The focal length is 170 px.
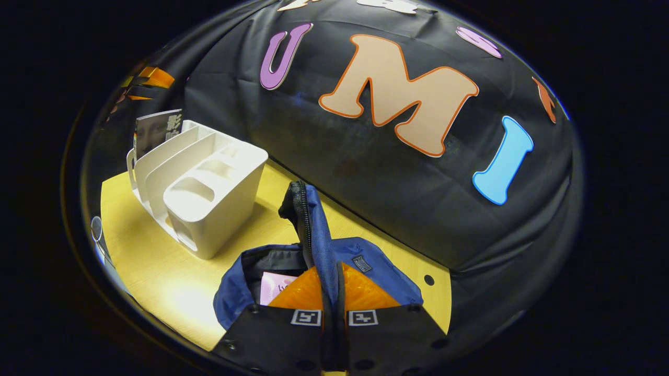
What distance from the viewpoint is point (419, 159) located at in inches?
14.89

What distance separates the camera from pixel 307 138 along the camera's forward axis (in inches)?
19.20

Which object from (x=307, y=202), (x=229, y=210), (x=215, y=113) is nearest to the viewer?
(x=307, y=202)

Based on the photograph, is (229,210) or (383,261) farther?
(383,261)

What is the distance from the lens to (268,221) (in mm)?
420

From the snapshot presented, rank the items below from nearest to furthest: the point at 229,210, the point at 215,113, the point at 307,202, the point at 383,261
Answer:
the point at 307,202 → the point at 229,210 → the point at 383,261 → the point at 215,113

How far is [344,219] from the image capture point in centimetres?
56.4

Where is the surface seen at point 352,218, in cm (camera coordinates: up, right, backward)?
(-10.1, 5.9, -58.5)

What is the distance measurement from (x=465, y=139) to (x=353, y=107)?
0.298m

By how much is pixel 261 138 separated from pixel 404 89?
535mm

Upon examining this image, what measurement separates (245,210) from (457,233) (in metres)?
0.632

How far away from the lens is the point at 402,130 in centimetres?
35.4

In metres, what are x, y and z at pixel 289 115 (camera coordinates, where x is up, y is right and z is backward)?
(0.279, -0.145, -0.464)

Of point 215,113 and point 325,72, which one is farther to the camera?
point 215,113

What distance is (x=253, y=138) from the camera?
0.593m

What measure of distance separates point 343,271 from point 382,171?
37.4 cm

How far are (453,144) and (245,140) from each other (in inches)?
29.64

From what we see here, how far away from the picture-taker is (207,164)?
260mm

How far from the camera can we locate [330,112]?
40.2 cm

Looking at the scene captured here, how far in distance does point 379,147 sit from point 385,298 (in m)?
0.394

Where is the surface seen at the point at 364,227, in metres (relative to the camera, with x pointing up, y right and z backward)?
(-0.139, 0.102, -0.565)

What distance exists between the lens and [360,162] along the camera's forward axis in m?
0.457

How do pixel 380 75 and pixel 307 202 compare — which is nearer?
pixel 307 202
